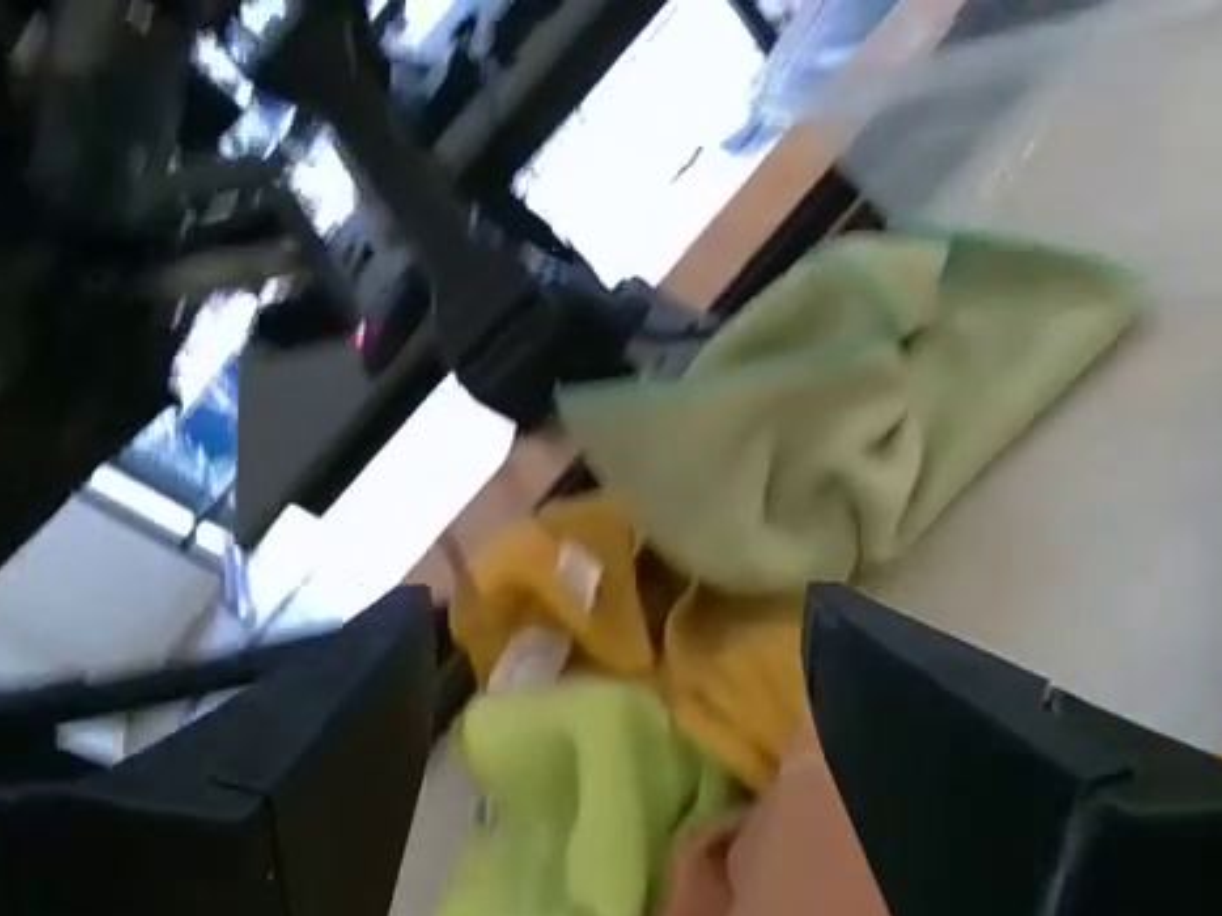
**Question:** I need the length of the green towel located at (783,461). (Unit: inches) Answer in a sentence.
**Answer:** I'd guess 9.0 inches.

**Question:** How far does the camera sit from the green towel located at (783,461) (inches)? Answer in a sentence.
**Answer:** The camera is 14.3 inches from the green towel located at (783,461).

**Question:** Is the green towel located at (783,461)'s width under 3 inches?
**Answer:** No.

